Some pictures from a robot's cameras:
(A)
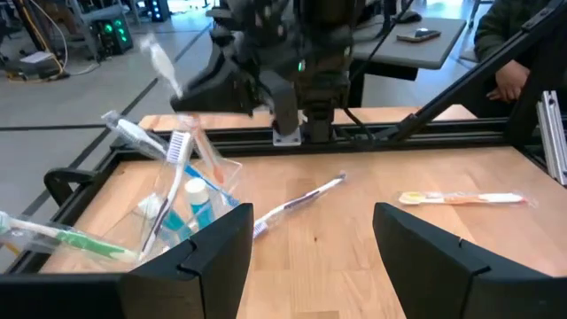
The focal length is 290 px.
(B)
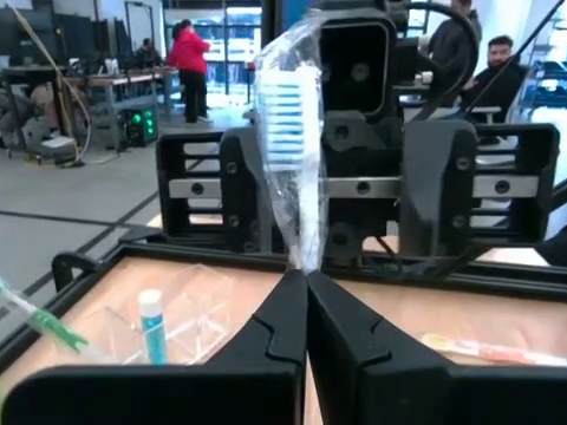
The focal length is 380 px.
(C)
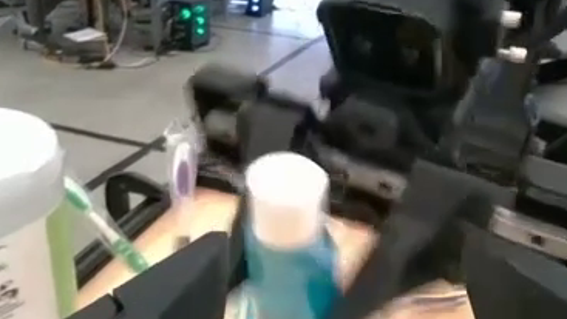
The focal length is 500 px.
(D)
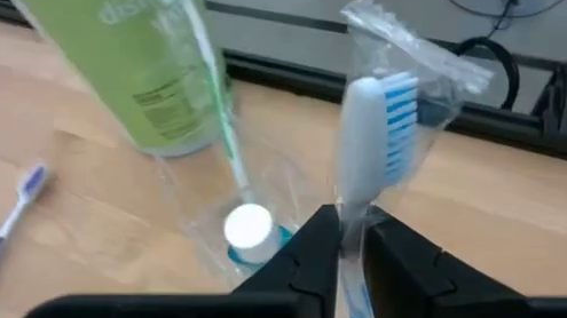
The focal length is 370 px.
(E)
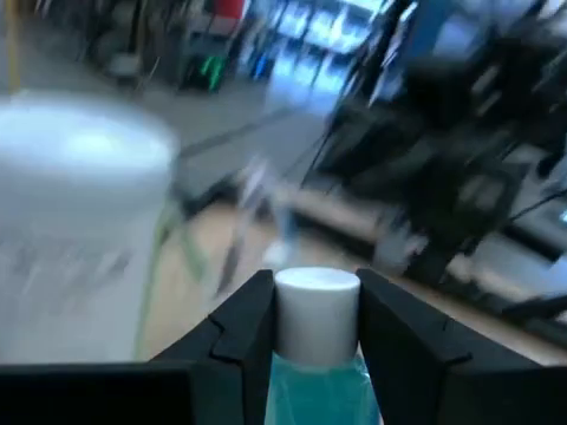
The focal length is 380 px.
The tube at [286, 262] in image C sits 14.7 centimetres from the camera.
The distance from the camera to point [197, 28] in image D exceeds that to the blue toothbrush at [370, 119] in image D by 12.9 centimetres.
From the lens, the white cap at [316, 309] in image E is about 9.0 centimetres away.
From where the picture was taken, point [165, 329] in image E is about 38.1 centimetres away.
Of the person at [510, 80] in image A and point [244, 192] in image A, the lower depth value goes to point [244, 192] in image A.
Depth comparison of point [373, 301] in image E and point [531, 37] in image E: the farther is point [531, 37] in image E.
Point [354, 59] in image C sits 20.1 centimetres from the camera.
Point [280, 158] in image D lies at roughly 30.7 centimetres from the camera.
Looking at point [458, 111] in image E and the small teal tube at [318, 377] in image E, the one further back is point [458, 111] in image E.
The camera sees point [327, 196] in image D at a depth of 28.0 centimetres.
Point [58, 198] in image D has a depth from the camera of 32.2 centimetres.
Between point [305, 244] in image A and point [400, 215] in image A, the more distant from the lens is point [305, 244] in image A.
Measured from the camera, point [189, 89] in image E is 462.6 centimetres away.
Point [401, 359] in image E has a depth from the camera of 7.5 centimetres.
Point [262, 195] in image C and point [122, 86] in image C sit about 377.7 centimetres from each other.
